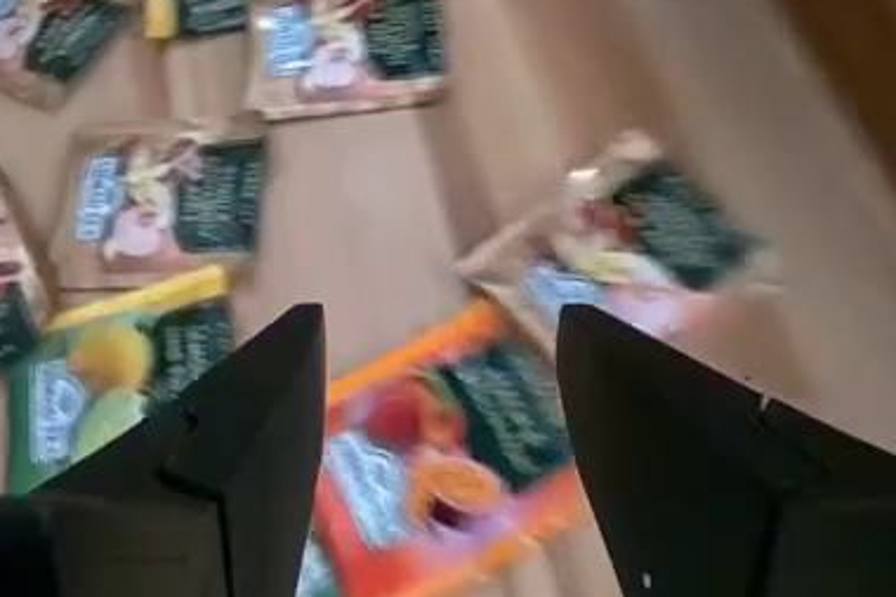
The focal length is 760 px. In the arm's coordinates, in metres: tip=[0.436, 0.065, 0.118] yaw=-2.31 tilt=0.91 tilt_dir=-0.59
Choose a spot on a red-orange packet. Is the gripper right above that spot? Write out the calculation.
Red-orange packet: at (449, 473)
Where the gripper would land: (501, 484)
Offset right in the image: about -0.014 m
Offset up in the image: about 0.003 m
Image right, in the arm's axes = (cos(yaw), sin(yaw)) = (cos(-2.31), sin(-2.31)) = (-0.674, -0.739)
Image up, in the arm's axes = (-sin(yaw), cos(yaw)) = (0.739, -0.674)
Move = offset right * image right + offset up * image up = -0.014 * (-0.674, -0.739) + 0.003 * (0.739, -0.674) = (0.012, 0.008) m
Target = tip + move = (0.436, 0.065) + (0.012, 0.008) = (0.448, 0.073) m
Distance to move = sqrt(0.012^2 + 0.008^2) = 0.014 m
Lined up (within 0.02 m)? 0.014 < 0.02, so yes
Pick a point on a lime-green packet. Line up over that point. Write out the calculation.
Lime-green packet: at (128, 345)
Where the gripper would land: (501, 484)
Offset right in the image: about -0.113 m
Offset up in the image: about 0.043 m
Image right, in the arm's axes = (cos(yaw), sin(yaw)) = (cos(-2.31), sin(-2.31)) = (-0.674, -0.739)
Image up, in the arm's axes = (-sin(yaw), cos(yaw)) = (0.739, -0.674)
Move = offset right * image right + offset up * image up = -0.113 * (-0.674, -0.739) + 0.043 * (0.739, -0.674) = (0.108, 0.055) m
Target = tip + move = (0.436, 0.065) + (0.108, 0.055) = (0.544, 0.120) m
Distance to move = sqrt(0.108^2 + 0.055^2) = 0.121 m
Lined up to begin with (within 0.02 m)? 0.121 >= 0.02, so no
